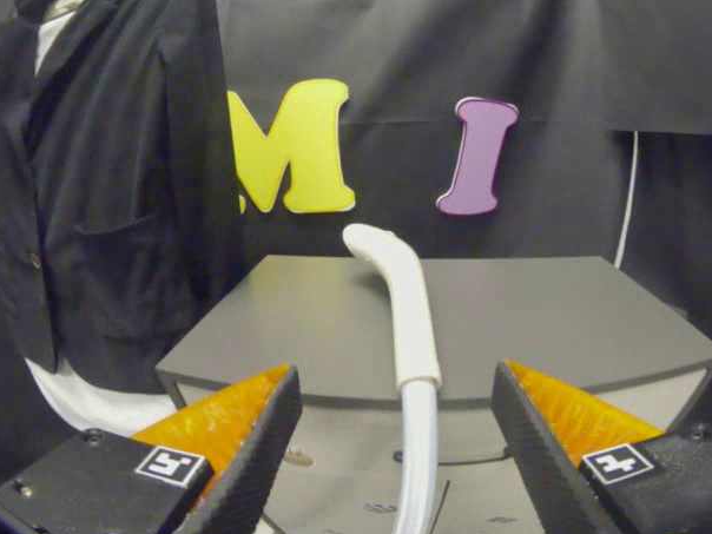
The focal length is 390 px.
Is the camera closer to the grey desk seen at 568,322 than to the translucent hose seen at 409,487?
1. Yes
2. No
Answer:
2
What depth does the camera see the dark jacket seen at 109,169 at?
1. 129.9 centimeters
2. 65.0 centimeters
3. 32.5 centimeters
4. 259.7 centimeters
Answer:
3
Determine the additional camera distance of the surface at 548,140 over the surface at 686,368.
1. 18.1 centimeters
2. 29.9 centimeters
3. 81.6 centimeters
4. 49.4 centimeters
Answer:
4
In terms of distance from the camera, does the surface at 535,350 exceed the surface at 424,51?
1. Yes
2. No
Answer:
2
I'm trying to tell which is farther from the camera, the surface at 371,255 or the surface at 297,463.
1. the surface at 297,463
2. the surface at 371,255
Answer:
2
